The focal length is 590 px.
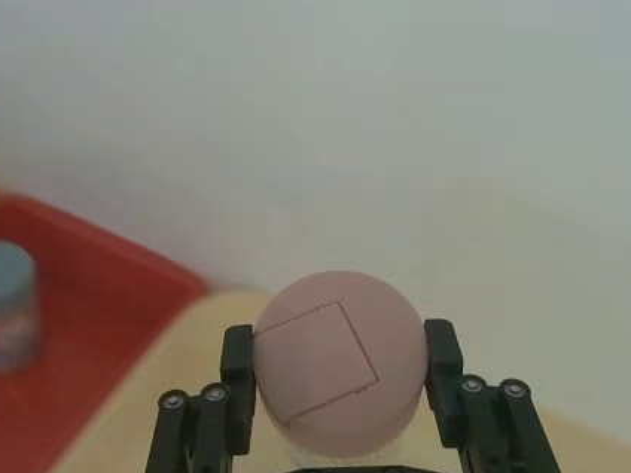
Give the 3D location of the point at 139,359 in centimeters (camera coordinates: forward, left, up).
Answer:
(33.9, 10.2, -7.1)

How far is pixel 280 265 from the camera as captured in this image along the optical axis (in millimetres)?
382

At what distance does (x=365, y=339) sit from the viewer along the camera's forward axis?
0.167m

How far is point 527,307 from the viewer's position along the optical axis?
1.055ft

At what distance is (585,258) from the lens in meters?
0.293

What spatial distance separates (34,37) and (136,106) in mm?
78

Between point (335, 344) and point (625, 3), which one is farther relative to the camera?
point (625, 3)

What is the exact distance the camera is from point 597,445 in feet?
1.136

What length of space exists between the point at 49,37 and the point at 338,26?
191 mm

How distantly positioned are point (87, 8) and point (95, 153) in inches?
3.84

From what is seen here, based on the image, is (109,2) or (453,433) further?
(109,2)

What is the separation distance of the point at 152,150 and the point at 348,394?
0.262 metres

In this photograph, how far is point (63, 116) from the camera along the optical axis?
389 mm

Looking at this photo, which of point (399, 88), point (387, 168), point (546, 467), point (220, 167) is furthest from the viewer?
point (220, 167)

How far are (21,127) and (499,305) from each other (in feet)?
1.118

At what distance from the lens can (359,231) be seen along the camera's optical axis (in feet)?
1.126

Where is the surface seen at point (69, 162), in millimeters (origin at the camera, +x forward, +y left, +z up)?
(409, 173, 52)

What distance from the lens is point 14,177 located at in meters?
0.438

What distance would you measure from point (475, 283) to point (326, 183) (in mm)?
101

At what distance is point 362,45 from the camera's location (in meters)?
0.284

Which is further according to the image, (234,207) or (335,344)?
(234,207)

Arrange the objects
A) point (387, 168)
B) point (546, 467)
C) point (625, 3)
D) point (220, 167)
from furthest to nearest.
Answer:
point (220, 167) > point (387, 168) > point (625, 3) > point (546, 467)

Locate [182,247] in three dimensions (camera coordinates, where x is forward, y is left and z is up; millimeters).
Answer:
(409, 93, -8)
